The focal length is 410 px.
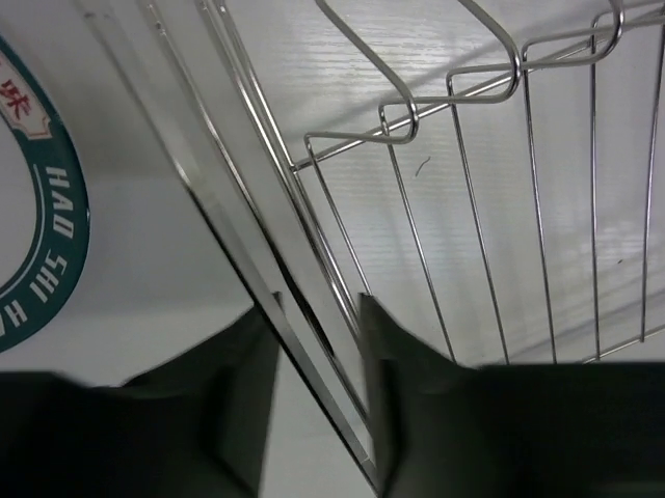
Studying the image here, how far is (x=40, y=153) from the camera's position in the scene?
159mm

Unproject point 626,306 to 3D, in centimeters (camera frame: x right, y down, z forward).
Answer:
(19.8, 3.9, 27.5)

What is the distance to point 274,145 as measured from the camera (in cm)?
18.1

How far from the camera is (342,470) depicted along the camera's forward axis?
302 mm

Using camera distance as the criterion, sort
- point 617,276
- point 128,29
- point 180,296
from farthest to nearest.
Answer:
point 617,276
point 180,296
point 128,29

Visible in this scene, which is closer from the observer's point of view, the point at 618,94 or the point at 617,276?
the point at 618,94

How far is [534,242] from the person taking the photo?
235 mm

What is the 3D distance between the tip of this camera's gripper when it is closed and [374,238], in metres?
0.074

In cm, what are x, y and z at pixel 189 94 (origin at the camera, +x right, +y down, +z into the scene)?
(-6.0, -6.3, 16.5)

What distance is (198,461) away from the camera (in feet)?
0.197

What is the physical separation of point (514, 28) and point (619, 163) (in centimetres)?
10.1

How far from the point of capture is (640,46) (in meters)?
0.191

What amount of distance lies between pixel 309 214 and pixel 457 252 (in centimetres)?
8.8

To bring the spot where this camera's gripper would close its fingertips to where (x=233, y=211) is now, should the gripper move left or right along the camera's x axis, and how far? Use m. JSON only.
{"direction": "left", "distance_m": 0.042}

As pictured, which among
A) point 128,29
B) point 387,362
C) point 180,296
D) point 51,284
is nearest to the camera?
point 387,362

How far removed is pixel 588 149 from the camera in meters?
0.213

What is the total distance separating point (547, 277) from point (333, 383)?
148 mm

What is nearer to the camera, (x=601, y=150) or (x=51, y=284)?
(x=51, y=284)

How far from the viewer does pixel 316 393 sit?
0.258 metres

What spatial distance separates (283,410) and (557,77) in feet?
0.794

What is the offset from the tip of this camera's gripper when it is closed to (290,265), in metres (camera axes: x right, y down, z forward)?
(-0.017, -0.011, 0.060)

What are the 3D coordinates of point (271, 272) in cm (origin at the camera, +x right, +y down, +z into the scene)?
(-3.3, 1.2, 20.9)

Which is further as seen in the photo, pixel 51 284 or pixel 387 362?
pixel 51 284

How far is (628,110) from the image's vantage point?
206 mm

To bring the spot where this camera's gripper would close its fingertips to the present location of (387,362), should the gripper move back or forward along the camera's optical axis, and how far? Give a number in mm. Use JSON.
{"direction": "back", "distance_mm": 68}

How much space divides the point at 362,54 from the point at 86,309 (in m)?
0.178

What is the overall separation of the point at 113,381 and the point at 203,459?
19.8 cm
